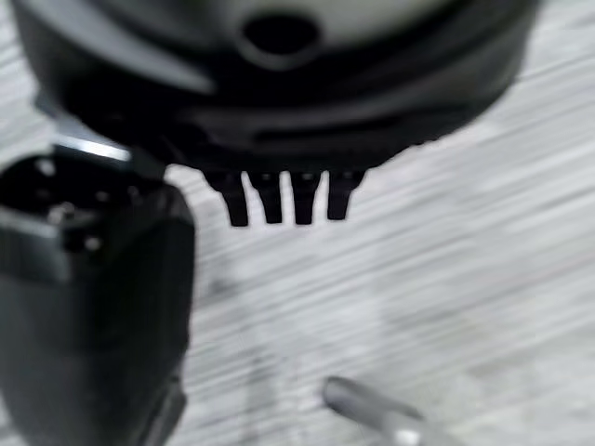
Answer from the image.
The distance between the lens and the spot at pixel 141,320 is 6.6 cm.
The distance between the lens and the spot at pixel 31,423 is 7.7 cm.
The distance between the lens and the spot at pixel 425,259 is 57.6 cm.
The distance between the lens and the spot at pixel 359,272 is 58.9 cm.
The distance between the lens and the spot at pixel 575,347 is 50.5 cm.
